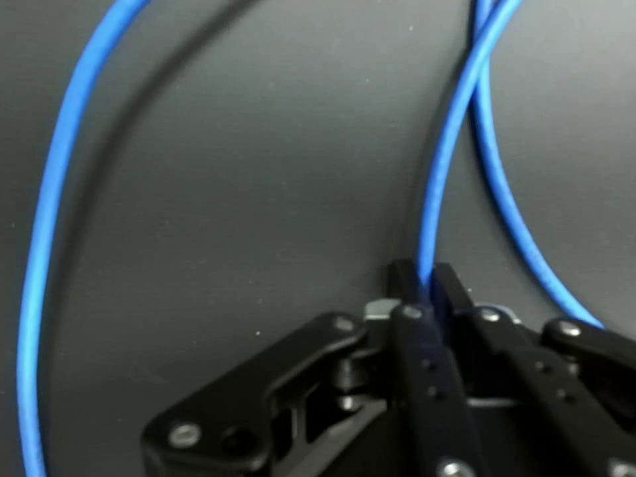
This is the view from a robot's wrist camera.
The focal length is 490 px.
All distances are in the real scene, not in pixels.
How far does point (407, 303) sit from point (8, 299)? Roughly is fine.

Roughly 14 centimeters.

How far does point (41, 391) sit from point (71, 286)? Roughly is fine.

Roughly 4 centimeters.

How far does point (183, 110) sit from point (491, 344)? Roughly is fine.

Roughly 12 centimeters.

